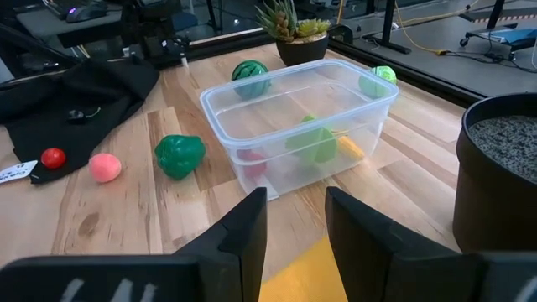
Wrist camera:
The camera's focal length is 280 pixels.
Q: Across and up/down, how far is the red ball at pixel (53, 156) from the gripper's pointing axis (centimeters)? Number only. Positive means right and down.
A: (-28.4, 6.8)
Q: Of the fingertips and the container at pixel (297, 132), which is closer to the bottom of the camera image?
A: the fingertips
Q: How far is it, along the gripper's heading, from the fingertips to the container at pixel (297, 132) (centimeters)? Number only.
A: 11.1
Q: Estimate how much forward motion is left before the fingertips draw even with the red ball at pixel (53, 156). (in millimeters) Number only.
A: 219
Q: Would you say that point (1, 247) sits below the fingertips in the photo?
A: yes
